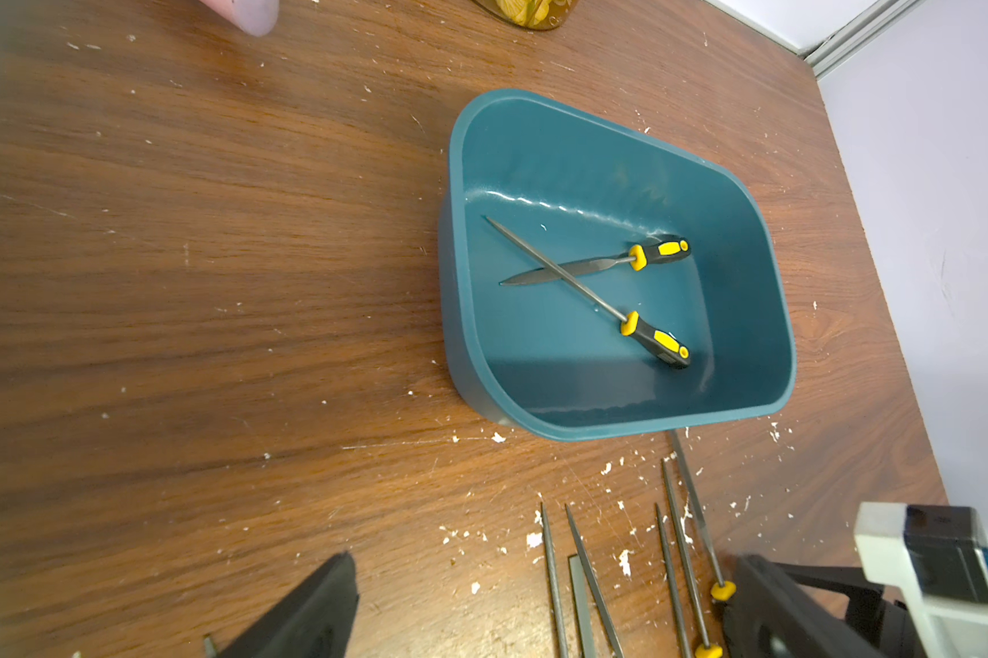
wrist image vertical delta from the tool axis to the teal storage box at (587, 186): up: 5.9 cm
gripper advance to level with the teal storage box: 21.6 cm
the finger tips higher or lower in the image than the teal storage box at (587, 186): lower
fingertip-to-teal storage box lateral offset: right: 3.2 cm
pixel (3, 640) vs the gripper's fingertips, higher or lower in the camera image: lower
